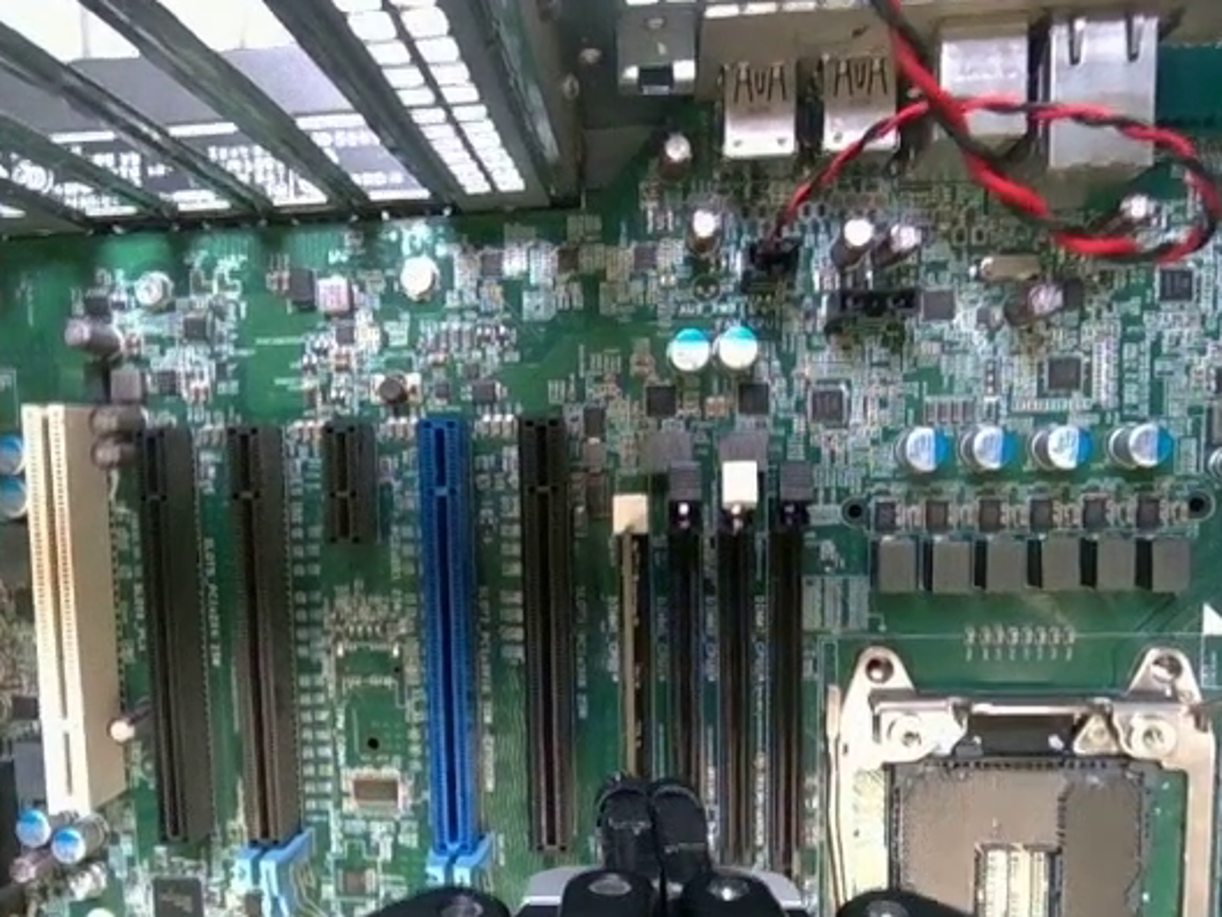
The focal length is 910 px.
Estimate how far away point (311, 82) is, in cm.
12.6
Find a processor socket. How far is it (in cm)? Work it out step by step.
Location: (1000, 807)
Edges: (832, 826), (1213, 826)
Apparent size = 1213 - 832 = 381 px
Real size ~ 7.6 cm
Distance = focal length * real size / apparent size = 910 * 7.6 / 381 = 18.2 cm
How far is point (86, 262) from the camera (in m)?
0.196
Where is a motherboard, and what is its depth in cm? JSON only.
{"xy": [373, 536], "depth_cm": 19.1}
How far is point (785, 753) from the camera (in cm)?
18.7
